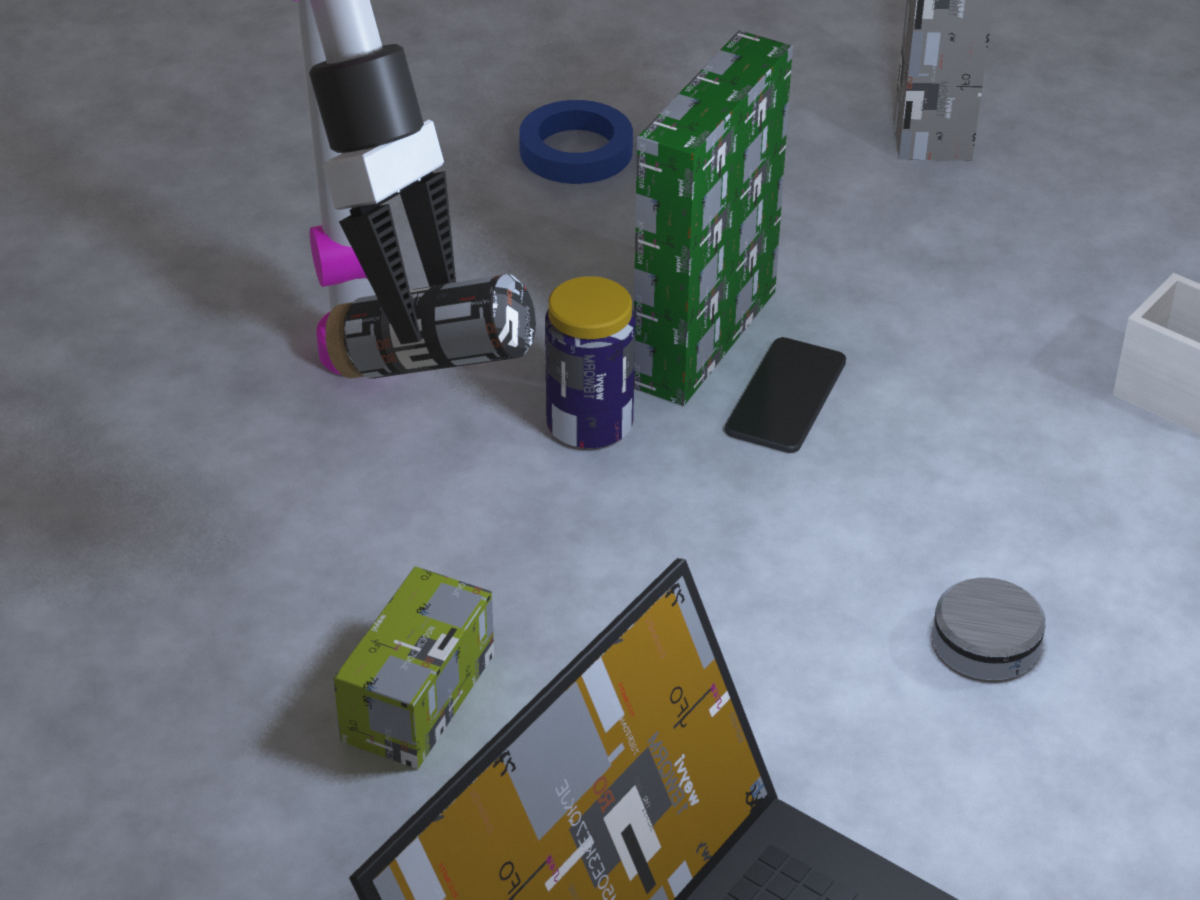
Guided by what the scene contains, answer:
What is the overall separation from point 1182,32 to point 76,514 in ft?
4.312

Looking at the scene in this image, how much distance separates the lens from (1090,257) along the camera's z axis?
217.2cm

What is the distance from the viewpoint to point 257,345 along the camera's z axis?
2.067 meters

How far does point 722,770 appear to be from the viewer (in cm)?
161.5

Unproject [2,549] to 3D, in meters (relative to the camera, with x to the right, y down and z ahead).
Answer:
(-0.489, 0.082, 1.868)

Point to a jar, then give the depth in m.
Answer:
[589, 362], 1.892 m

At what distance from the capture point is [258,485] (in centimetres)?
192.7

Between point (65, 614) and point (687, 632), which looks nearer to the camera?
point (687, 632)

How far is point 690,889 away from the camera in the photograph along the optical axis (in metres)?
1.597

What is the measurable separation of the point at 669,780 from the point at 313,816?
27.5cm

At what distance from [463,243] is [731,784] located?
744 mm

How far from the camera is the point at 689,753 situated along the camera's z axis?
62.53 inches

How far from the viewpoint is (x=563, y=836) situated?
149.9 cm

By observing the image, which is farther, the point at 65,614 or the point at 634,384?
the point at 634,384

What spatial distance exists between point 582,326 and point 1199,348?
52.6cm

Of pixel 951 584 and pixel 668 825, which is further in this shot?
pixel 951 584

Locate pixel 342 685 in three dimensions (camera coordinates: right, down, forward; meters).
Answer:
(-0.188, 0.172, 1.669)

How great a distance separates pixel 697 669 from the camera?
159.0 cm
